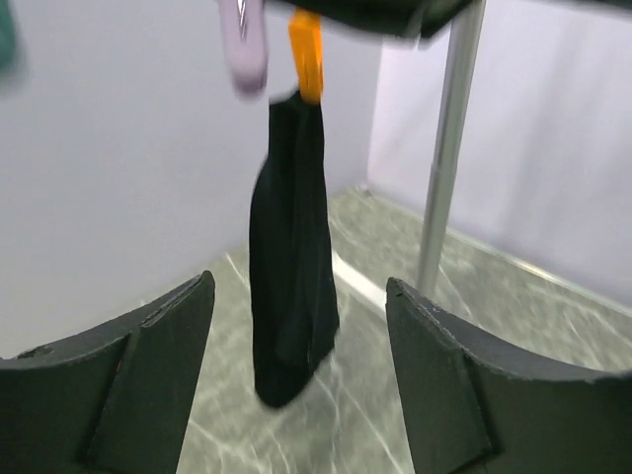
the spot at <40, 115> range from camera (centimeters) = 37.9
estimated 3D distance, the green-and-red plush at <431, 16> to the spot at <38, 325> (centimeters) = No green-and-red plush visible
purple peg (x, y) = <246, 44>
